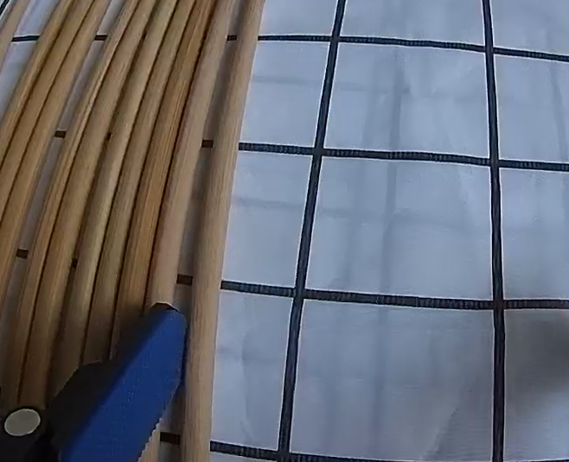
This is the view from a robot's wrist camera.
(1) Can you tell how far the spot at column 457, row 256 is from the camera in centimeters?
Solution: about 12.5cm
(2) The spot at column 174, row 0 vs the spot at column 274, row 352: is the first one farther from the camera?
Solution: yes
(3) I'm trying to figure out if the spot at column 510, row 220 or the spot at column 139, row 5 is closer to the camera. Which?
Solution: the spot at column 510, row 220
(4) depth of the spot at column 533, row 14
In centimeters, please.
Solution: about 15.1cm
